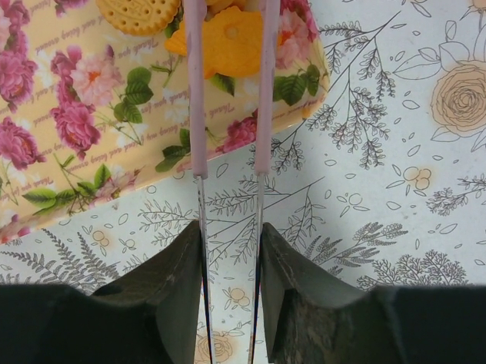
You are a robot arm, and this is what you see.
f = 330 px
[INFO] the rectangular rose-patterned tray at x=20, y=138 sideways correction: 142 mm left
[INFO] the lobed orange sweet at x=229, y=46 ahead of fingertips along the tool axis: 95 mm
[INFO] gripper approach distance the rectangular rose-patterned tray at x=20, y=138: 86 mm
